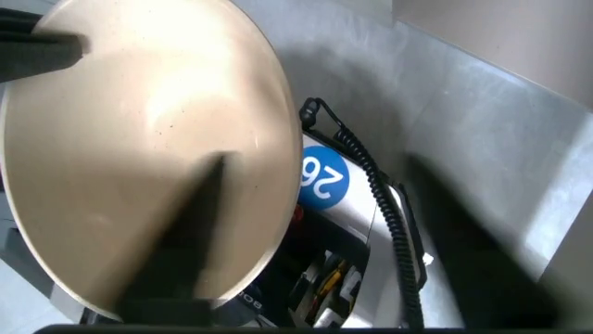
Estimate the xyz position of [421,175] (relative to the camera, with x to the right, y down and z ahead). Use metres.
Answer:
(0.273, 0.023, 0.661)

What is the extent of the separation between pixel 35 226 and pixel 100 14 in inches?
3.73

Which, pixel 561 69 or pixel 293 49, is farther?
pixel 293 49

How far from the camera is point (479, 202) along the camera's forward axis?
635 millimetres

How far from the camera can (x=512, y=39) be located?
514mm

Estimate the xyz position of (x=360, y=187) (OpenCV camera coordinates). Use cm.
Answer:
(9.9, 3.4, 46.0)

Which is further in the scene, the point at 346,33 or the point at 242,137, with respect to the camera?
the point at 346,33

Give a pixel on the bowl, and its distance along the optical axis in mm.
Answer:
(138, 138), 158 mm

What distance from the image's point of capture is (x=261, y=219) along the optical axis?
138 mm

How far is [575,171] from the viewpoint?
0.573 m

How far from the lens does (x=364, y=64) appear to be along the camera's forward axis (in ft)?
2.130

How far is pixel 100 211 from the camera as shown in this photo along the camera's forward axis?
152 mm

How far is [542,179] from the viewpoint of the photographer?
0.592 meters

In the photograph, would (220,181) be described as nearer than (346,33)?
Yes

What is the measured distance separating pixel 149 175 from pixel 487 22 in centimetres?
60.1

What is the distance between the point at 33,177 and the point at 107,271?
5.3 centimetres

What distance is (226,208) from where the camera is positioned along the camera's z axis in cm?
15.3

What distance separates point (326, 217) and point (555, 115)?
47.5cm
